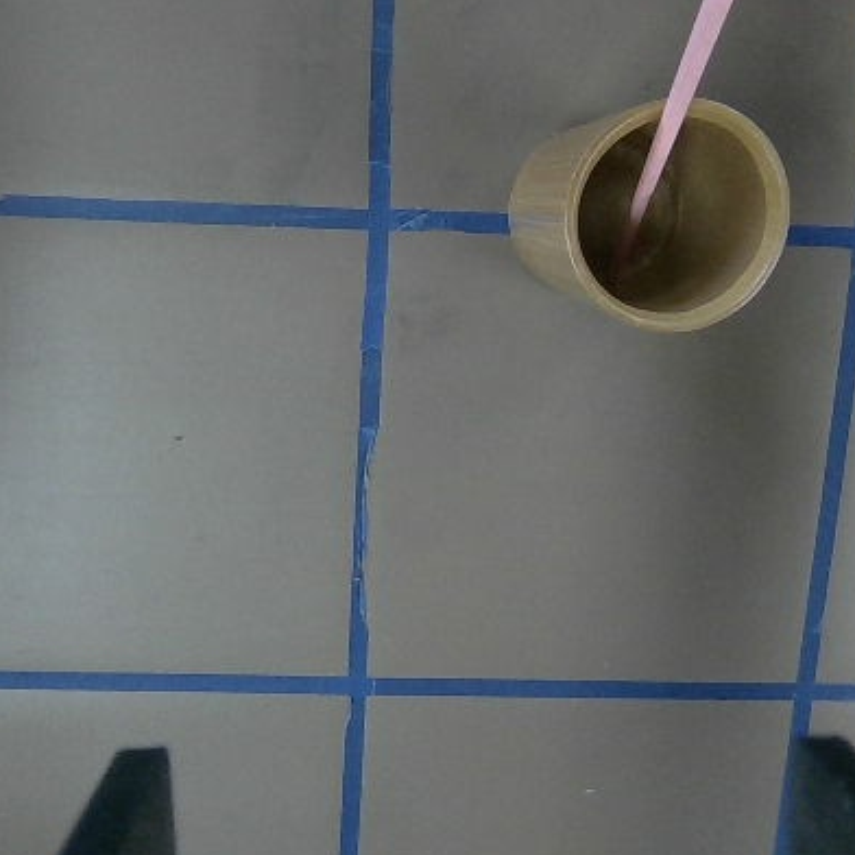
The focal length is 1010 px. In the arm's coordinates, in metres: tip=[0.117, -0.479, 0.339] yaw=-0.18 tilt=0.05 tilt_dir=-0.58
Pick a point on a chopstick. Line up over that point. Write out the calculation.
Chopstick: at (690, 57)
Spot straight below the gripper: (392, 424)
Error right in the picture ~ 0.092 m
Error up in the picture ~ 0.141 m
Picture right, in the arm's axes = (cos(yaw), sin(yaw)) = (cos(-0.18), sin(-0.18)) = (0.984, -0.179)
Picture up, in the arm's axes = (-sin(yaw), cos(yaw)) = (0.179, 0.984)
Move = error right * picture right + error up * picture up = 0.092 * (0.984, -0.179) + 0.141 * (0.179, 0.984) = (0.116, 0.122) m
Target = tip + move = (0.117, -0.479) + (0.116, 0.122) = (0.233, -0.357) m
Length of the move = sqrt(0.116**2 + 0.122**2) = 0.168 m
Lined up before the move (within 0.02 m)? 0.168 >= 0.02, so no
